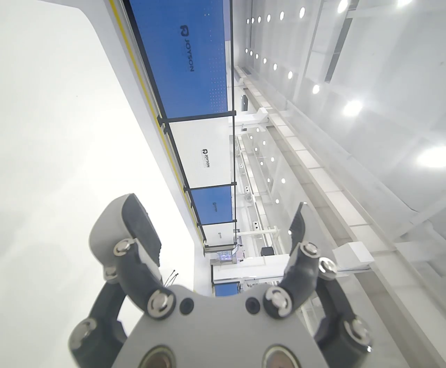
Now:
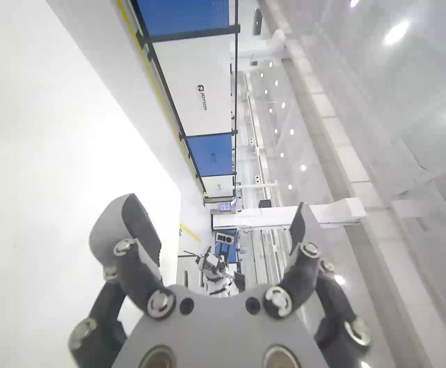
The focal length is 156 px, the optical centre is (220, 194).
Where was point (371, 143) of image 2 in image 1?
[357, 189]
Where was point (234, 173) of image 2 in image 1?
[234, 220]
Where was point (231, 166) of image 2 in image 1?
[231, 213]
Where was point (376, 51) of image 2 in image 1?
[343, 118]
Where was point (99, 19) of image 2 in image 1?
[131, 108]
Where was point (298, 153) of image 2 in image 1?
[292, 200]
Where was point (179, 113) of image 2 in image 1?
[185, 170]
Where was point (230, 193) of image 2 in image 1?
[231, 241]
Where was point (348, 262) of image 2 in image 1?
[366, 315]
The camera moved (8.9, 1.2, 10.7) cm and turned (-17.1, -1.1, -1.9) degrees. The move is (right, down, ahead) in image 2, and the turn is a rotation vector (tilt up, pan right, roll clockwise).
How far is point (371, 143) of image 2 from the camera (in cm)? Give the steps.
In image 1: (357, 189)
Lens distortion: small
With the camera's turn undone = (357, 189) rotated by (17.1, 1.1, 1.9) degrees = (371, 145)
Parallax in y = 145 - 143 = 2 px, too small to triangulate
Depth ~ 274.2 cm
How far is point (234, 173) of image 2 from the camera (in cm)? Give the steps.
In image 1: (234, 220)
Lens distortion: small
With the camera's turn undone = (234, 220) rotated by (17.1, 1.1, 1.9) degrees = (237, 174)
Parallax in x = 237 - 234 = 3 px, too small to triangulate
Depth ~ 333.5 cm
